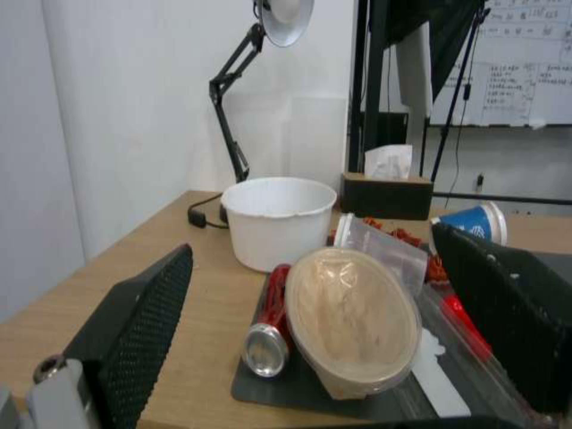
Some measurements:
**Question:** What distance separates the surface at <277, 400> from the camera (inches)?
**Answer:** 12.0

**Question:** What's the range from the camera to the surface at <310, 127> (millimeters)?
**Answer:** 784

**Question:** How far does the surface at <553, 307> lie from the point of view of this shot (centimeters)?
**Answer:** 7.0

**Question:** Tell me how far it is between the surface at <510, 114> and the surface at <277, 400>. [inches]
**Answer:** 114.1

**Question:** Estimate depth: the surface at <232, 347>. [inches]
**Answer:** 14.5

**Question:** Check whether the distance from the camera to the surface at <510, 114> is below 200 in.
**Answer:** yes

